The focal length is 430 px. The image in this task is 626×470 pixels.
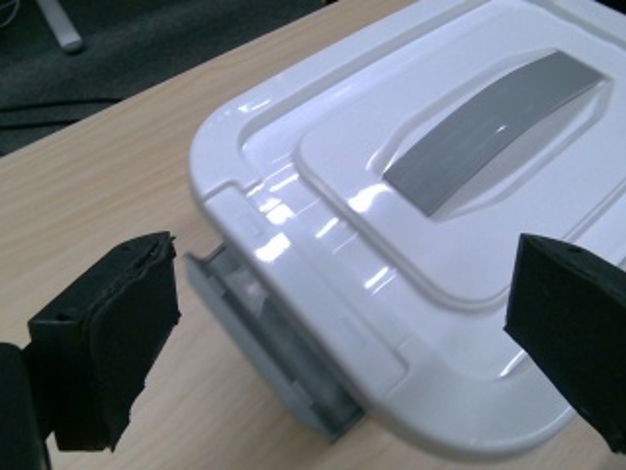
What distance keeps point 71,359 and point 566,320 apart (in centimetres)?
8.6

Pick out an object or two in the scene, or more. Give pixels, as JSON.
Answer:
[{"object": "grey latch", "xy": [268, 345]}]

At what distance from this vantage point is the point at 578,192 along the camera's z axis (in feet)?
0.569

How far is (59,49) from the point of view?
142.9 cm

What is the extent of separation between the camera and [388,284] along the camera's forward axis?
154mm

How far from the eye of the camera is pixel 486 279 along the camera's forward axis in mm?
153

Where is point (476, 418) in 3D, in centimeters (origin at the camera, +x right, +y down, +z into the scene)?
(4.8, 5.4, 12.5)

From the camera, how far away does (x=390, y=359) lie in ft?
0.442

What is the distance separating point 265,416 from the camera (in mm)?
242

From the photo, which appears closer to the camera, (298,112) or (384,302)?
(384,302)

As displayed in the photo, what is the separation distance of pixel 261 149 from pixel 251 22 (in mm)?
1544

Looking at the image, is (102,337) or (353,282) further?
(353,282)

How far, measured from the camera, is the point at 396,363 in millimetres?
134

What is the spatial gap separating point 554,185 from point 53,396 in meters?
0.184

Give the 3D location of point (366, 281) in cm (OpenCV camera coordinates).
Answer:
(1.9, 1.7, 15.4)

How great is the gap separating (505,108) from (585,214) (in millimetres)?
57

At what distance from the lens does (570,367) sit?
0.261ft

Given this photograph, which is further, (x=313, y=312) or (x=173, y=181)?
(x=173, y=181)
